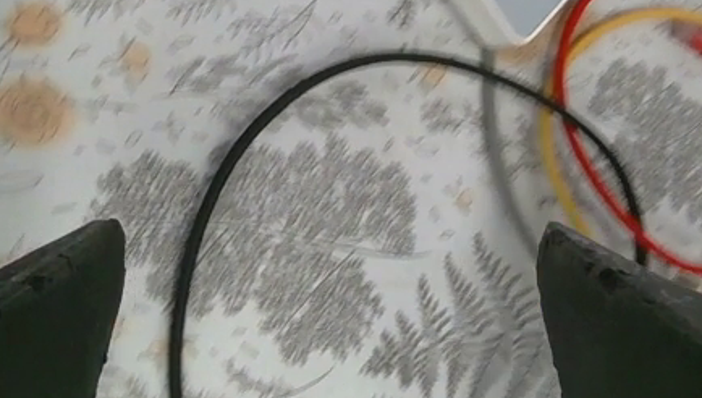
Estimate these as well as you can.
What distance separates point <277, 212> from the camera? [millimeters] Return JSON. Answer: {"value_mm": 328}
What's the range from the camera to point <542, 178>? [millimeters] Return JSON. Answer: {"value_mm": 372}
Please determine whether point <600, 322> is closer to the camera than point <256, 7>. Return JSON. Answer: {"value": true}
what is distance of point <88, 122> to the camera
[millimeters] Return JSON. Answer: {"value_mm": 302}
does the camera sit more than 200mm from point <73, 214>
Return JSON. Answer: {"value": true}
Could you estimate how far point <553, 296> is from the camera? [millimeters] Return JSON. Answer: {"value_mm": 137}
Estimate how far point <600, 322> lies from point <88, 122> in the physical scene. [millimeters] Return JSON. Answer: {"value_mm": 251}
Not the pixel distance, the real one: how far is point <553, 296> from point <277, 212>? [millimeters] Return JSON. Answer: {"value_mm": 205}
